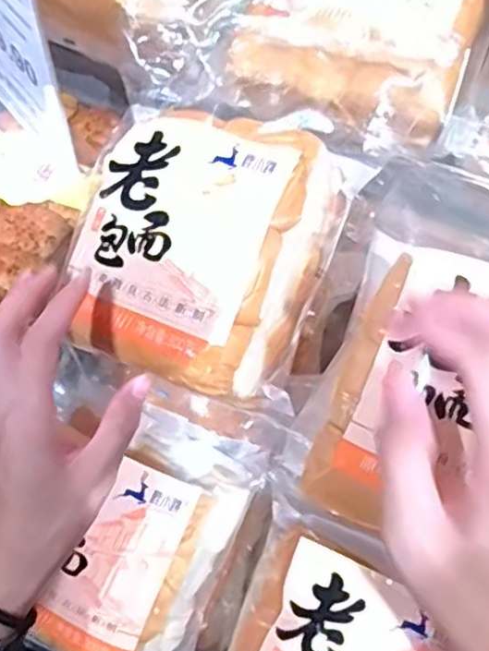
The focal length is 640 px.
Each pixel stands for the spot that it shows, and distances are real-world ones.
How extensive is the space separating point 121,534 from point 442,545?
0.761 feet

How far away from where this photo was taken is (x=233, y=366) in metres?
0.378

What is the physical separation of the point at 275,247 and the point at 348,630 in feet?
0.755

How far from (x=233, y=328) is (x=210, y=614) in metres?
0.278

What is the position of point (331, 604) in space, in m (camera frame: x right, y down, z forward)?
(0.052, 0.168, 0.386)

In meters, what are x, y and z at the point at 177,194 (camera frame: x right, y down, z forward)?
(-0.040, -0.077, 0.375)

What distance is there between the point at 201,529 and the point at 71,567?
3.55 inches

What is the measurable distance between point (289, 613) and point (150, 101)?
0.339m

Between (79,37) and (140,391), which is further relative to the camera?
(79,37)

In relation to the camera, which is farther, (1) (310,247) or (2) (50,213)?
(2) (50,213)

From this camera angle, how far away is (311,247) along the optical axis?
41.3cm

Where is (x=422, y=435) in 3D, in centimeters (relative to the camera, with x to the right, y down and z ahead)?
(6.8, 4.2, 24.9)

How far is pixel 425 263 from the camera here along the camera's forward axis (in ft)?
1.229

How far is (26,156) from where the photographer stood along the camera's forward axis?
0.489 meters

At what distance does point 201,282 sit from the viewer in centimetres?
36.8

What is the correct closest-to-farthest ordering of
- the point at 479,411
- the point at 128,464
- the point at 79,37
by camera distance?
the point at 479,411 → the point at 128,464 → the point at 79,37

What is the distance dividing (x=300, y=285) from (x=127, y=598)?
0.234 m

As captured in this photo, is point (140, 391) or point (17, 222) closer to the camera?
point (140, 391)

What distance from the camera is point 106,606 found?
1.343 ft

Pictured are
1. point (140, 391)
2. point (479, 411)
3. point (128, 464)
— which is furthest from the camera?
point (128, 464)

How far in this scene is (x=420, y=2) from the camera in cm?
41.2

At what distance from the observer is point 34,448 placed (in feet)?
1.111

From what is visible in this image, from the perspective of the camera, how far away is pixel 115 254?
38.6 centimetres
